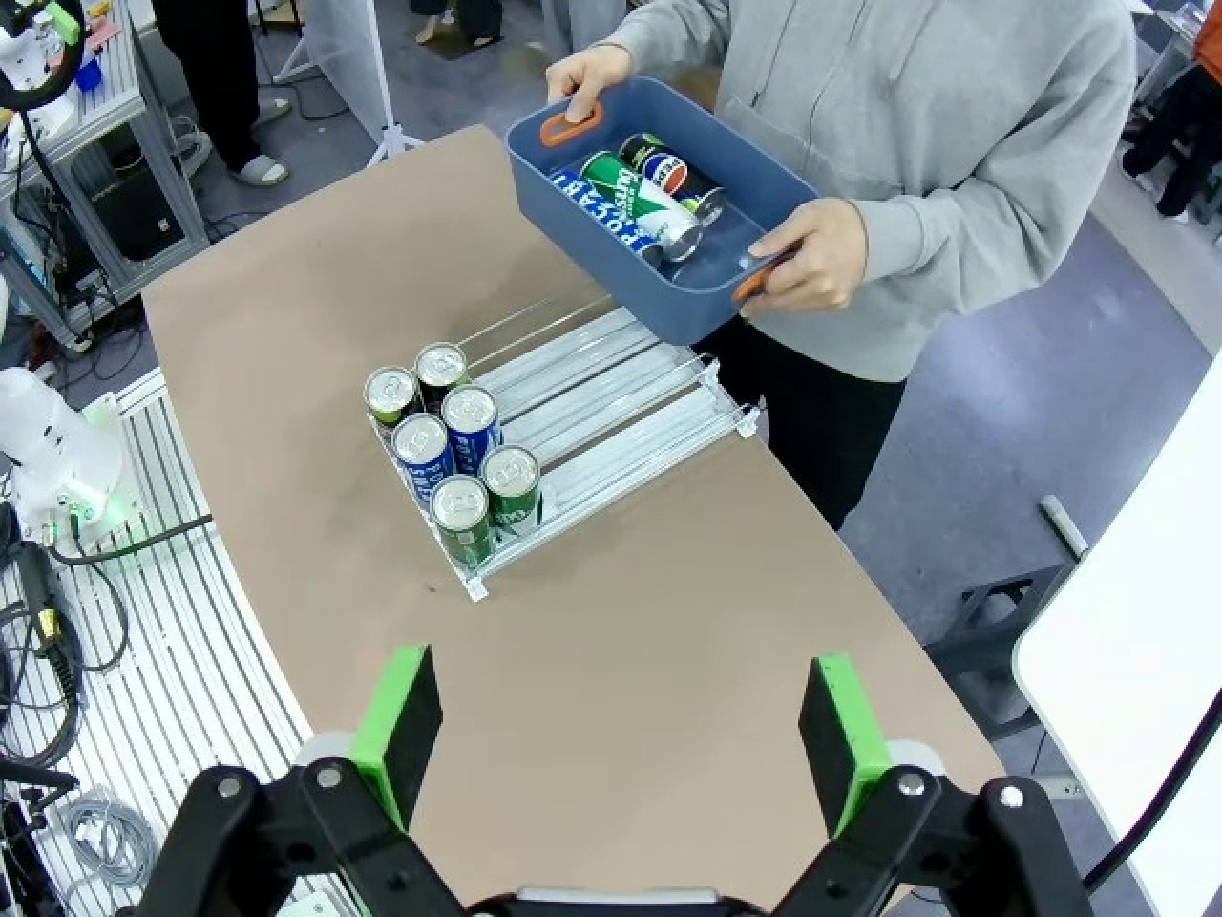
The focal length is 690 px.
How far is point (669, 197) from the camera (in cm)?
62.0
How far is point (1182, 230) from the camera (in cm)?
258.6
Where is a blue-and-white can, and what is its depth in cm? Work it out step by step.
Position in the image: (468, 409)
Opposite edges: (449, 437), (499, 422)
Apparent size = √((499 − 449)² + (437 − 422)²) = 52 px
Real size ≈ 4.8 cm
Distance = focal length × real size ÷ apparent size = 690 × 4.8 ÷ 52 = 63.7 cm
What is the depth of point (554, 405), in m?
0.789
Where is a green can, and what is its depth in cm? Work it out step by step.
Position in the image: (510, 469)
Opposite edges: (488, 492), (538, 487)
Apparent size = √((538 − 488)² + (492 − 487)²) = 50 px
Real size ≈ 4.4 cm
Distance = focal length × real size ÷ apparent size = 690 × 4.4 ÷ 50 = 60.7 cm
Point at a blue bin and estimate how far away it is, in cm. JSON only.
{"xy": [680, 300], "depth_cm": 56.2}
